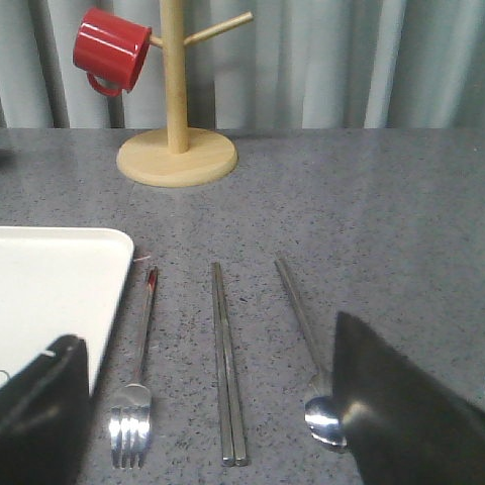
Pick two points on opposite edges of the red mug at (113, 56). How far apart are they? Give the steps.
Actual span: about 7.2 cm
Opposite edges: (75, 42), (141, 66)
Span in the image = sqrt((141 - 75)^2 + (66 - 42)^2) = 70 px
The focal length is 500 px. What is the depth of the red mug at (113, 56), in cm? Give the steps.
Distance = focal length * actual span / span in the image = 500 * 7.2 / 70 = 51.4 cm
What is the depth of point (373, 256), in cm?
45.0
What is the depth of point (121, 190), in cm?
55.7
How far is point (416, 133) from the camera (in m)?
0.67
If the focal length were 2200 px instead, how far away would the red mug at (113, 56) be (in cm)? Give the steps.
Distance = focal length * actual span / span in the image = 2200 * 7.2 / 70 = 226.3 cm
